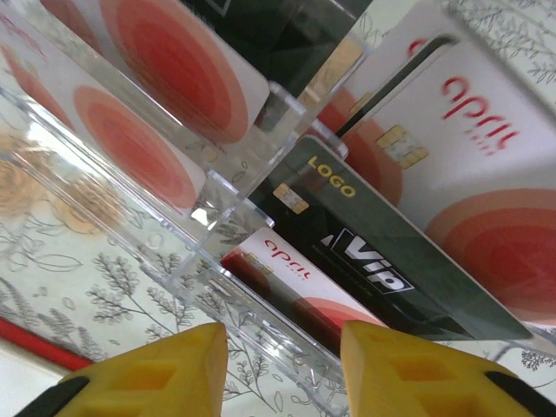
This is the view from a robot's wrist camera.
Is the separation between the card located at (331,216) and the tool tip below 2 centimeters? Answer yes or no.
Answer: No
